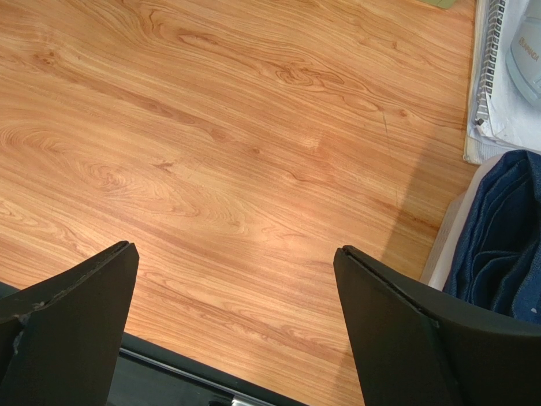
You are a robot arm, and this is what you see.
[request] Does pushing the gripper 0.12m ahead make its fingertips overshoot the navy trousers at (529, 273)?
a. No
b. Yes
[reply] b
[request] Should the gripper move right or left so that it ends up farther from the navy trousers at (529, 273)?
a. left
b. right
[reply] a
